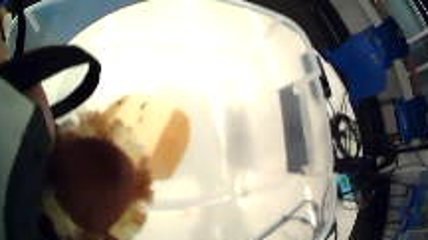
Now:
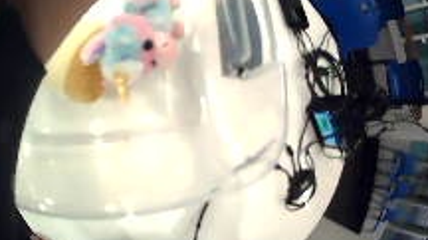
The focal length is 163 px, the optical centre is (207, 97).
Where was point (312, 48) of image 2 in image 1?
[333, 114]
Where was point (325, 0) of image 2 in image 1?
[339, 52]
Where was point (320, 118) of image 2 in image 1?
[340, 177]
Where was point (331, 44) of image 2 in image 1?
[348, 104]
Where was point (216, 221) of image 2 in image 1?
out of view
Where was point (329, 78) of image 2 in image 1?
[347, 139]
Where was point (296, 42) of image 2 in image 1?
[322, 113]
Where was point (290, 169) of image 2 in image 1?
[313, 224]
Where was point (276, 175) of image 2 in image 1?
[302, 230]
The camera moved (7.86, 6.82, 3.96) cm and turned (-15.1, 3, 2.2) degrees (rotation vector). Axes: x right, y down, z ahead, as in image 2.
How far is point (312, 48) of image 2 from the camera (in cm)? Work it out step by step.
Match in image 1: (333, 114)
Lens distortion: too large to triangulate
Estimated depth ≈ 37.5 cm
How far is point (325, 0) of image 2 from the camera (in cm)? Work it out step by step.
Match in image 1: (339, 52)
Lens distortion: too large to triangulate
Estimated depth ≈ 73.0 cm
